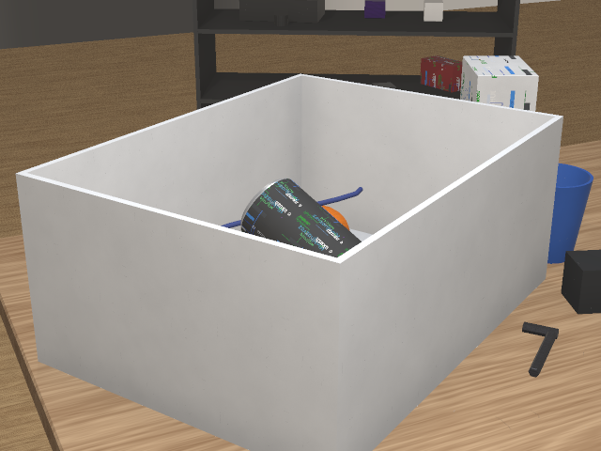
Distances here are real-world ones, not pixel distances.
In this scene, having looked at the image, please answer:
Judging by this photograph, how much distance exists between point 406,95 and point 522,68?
15.3cm

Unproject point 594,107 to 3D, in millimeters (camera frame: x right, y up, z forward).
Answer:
(1251, 501, 4055)

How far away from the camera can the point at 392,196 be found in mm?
1033

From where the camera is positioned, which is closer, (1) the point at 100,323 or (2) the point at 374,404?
(2) the point at 374,404

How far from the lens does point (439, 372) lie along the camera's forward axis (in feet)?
2.55

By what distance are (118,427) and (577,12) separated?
5960mm

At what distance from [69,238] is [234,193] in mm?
279

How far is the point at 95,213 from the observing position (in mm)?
711

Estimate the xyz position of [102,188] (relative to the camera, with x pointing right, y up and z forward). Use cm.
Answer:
(-17.1, 3.2, 82.7)

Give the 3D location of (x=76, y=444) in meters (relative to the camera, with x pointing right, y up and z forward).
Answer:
(-0.165, -0.162, 0.705)

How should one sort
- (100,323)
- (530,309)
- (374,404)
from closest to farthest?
(374,404) → (100,323) → (530,309)

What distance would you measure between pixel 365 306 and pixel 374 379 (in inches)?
2.59

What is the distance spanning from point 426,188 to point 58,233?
417 millimetres

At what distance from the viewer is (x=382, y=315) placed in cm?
66.3

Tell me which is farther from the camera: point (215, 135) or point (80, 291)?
point (215, 135)

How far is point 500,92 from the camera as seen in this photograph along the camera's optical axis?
102.1 cm

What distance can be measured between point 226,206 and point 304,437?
37.2cm

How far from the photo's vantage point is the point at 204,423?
0.72 metres

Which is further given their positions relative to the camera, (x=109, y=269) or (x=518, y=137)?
(x=518, y=137)

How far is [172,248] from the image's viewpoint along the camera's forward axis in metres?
0.68

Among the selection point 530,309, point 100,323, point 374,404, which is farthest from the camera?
point 530,309

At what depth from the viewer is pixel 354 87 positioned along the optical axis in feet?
3.33

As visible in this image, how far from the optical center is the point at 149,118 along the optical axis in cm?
389.1
